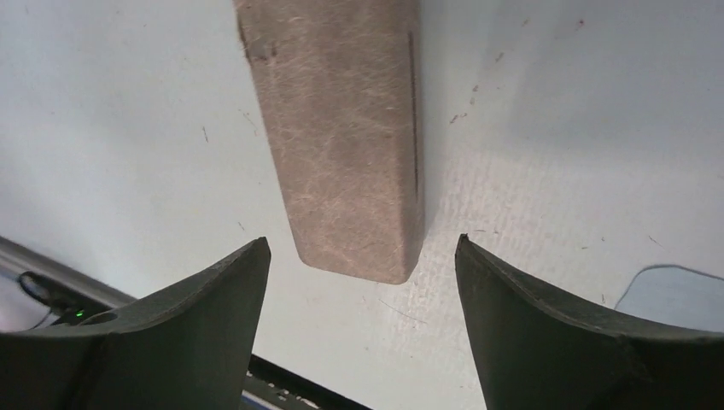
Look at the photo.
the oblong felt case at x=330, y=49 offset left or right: 1.1 centimetres to the left
